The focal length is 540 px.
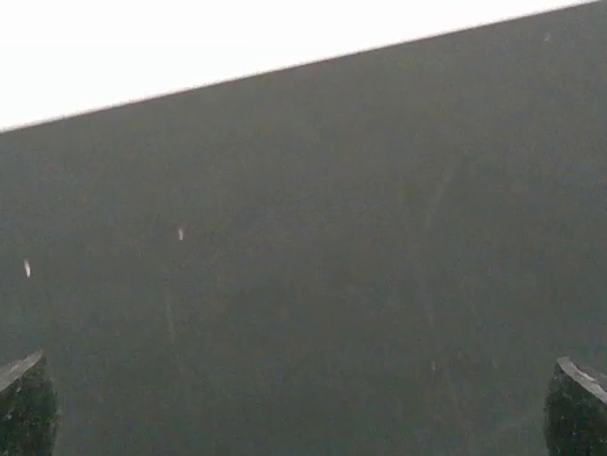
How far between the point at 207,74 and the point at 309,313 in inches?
12.12

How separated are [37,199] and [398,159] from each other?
24.4 centimetres

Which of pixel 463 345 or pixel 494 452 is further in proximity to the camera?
pixel 463 345

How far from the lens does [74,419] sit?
228 millimetres

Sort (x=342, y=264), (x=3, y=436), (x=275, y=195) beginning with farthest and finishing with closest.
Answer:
(x=275, y=195)
(x=342, y=264)
(x=3, y=436)

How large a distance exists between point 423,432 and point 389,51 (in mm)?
375

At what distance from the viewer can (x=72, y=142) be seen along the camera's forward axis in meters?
0.411

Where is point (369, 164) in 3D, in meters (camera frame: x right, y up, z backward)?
(0.044, 0.043, -0.355)

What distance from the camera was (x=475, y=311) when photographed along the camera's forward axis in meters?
0.256

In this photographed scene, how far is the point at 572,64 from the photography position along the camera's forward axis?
44.4 cm

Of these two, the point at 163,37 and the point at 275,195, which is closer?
the point at 275,195

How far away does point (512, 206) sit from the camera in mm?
311

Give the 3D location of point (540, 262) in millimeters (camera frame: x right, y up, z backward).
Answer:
(122, -17, -277)

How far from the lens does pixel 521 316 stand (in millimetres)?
251

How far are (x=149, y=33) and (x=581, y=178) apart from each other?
356 millimetres

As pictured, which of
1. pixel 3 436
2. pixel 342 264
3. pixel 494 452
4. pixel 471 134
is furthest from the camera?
pixel 471 134

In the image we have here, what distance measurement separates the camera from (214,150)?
385mm

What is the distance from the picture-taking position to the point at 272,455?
210 millimetres

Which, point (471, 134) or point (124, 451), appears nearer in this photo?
point (124, 451)

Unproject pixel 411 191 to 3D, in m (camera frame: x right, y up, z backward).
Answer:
(0.067, 0.023, -0.330)

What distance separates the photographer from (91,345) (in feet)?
0.847

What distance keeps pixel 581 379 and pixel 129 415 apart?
19.3cm

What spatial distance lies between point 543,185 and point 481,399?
15.8 cm
